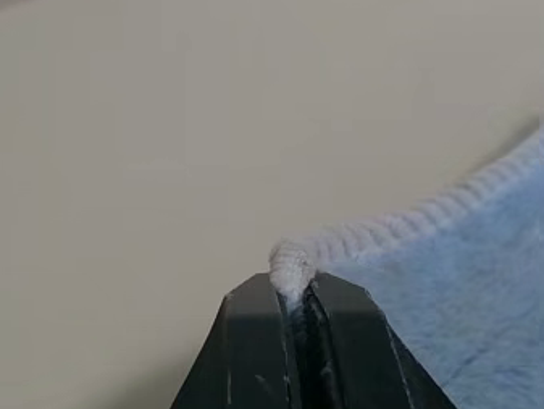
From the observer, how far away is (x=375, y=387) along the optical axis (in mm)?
67

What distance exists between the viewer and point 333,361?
7.0cm

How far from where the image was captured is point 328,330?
74 millimetres

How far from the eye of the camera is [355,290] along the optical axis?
86 mm

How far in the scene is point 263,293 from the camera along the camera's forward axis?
0.280 feet

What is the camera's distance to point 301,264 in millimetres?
100

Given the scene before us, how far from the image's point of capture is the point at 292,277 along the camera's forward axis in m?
0.093

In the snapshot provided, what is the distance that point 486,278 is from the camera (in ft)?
0.414
